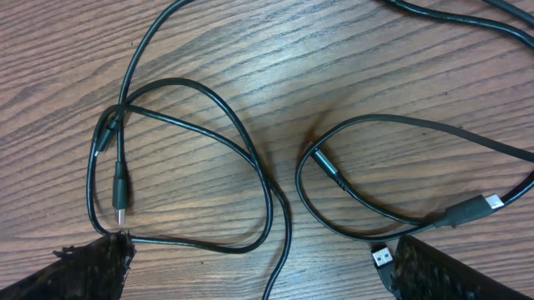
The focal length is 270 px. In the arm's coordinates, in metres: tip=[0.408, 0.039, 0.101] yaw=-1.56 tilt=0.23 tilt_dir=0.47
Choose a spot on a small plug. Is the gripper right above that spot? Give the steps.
Small plug: at (121, 173)
Going straight down, the gripper lands at: (280, 163)
Offset right in the picture ≈ -0.124 m
Offset up in the picture ≈ -0.012 m
Picture right, in the arm's axes = (cos(yaw), sin(yaw)) = (cos(-1.56), sin(-1.56)) = (0.011, -1.000)
Picture up, in the arm's axes = (-sin(yaw), cos(yaw)) = (1.000, 0.011)
Move = offset right × picture right + offset up × picture up = -0.124 × (0.011, -1.000) + (-0.012) × (1.000, 0.011) = (-0.013, 0.124) m
Target = tip + move = (0.408, 0.039) + (-0.013, 0.124) = (0.395, 0.163) m
Length of the move = √((-0.013)² + 0.124²) = 0.125 m
Lined up (within 0.02 m)? 0.125 ≥ 0.02, so no
